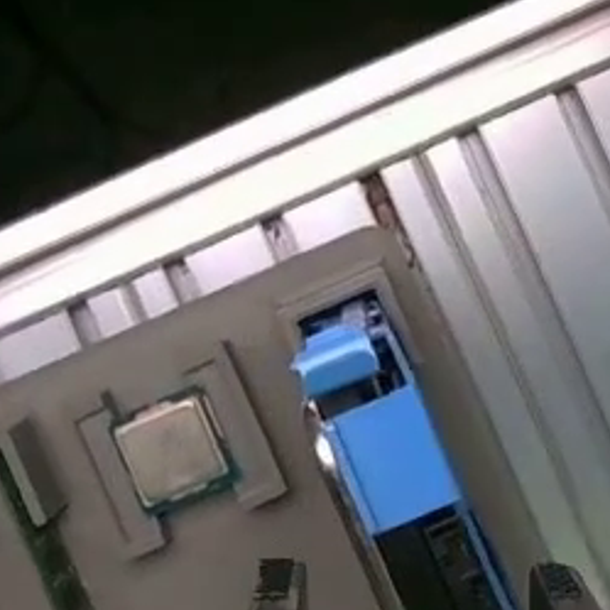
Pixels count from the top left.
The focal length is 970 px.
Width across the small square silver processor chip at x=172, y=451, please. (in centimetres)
3.4 centimetres
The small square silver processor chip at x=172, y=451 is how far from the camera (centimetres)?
34.2 centimetres
